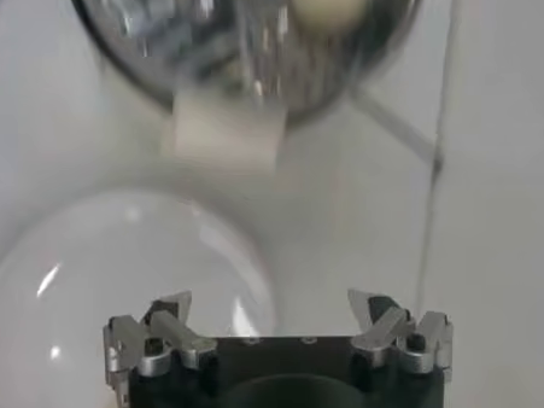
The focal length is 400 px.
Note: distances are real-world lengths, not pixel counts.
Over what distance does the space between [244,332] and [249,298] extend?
4.1 centimetres

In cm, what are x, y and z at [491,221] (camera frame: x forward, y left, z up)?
(59.0, -31.8, -2.5)

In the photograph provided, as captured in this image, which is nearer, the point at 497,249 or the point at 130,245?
the point at 130,245

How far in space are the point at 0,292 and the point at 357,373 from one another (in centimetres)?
40.3

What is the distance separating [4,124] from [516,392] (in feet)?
2.407

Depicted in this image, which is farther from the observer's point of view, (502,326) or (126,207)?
(502,326)

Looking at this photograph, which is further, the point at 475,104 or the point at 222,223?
the point at 475,104

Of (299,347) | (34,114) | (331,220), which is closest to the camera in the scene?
(299,347)

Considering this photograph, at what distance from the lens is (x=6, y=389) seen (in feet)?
1.300

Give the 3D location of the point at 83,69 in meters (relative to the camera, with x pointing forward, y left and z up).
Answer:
(0.453, 0.220, 0.157)

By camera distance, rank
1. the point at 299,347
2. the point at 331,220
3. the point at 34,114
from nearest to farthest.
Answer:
the point at 299,347 < the point at 34,114 < the point at 331,220

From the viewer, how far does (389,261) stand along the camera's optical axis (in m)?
0.559

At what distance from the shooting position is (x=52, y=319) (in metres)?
0.417

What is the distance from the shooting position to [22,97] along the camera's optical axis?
1.410ft

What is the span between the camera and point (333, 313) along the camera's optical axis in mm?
525

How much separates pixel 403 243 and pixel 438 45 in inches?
12.16

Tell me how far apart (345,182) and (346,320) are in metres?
0.184

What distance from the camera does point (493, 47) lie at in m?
0.635

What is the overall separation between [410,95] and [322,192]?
0.674 feet

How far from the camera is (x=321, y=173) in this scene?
1.766ft

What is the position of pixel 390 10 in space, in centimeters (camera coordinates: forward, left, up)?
(35.6, -10.4, 17.1)

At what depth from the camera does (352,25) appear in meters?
0.364

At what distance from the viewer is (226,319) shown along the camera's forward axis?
1.558 feet
